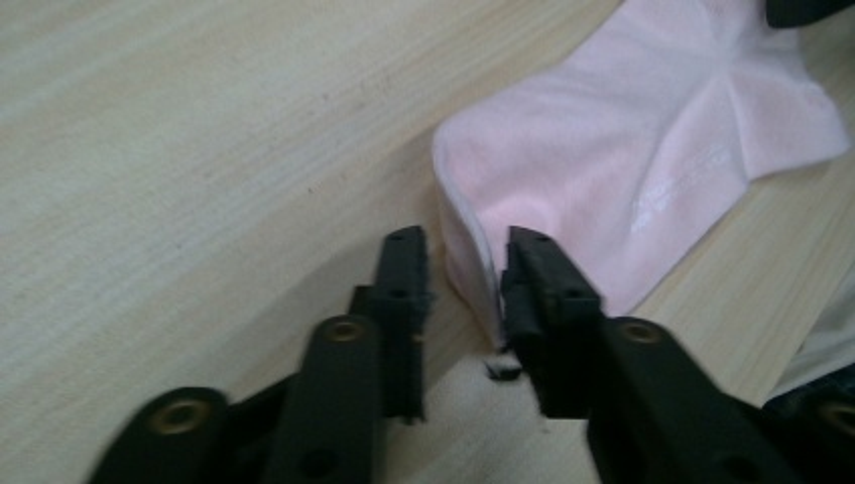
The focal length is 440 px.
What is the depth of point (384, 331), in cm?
7.2
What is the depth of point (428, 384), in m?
0.11
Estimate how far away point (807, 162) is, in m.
0.16
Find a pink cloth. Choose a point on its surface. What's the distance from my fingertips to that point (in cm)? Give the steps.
Where the fingertips would meet: pixel (464, 271), depth ≈ 11.4 cm
Pink cloth: pixel (607, 156), depth ≈ 11.2 cm
Ahead = object depth - fingertip depth = 11.2 - 11.4 = -0.2 cm
Right of the fingertips ≈ 3.7 cm
Down from the fingertips ≈ -2.9 cm
Total distance = sqrt(ahead^2 + right^2 + down^2) = sqrt((-0.2)^2 + 3.7^2 + (-2.9)^2) = 4.7 cm
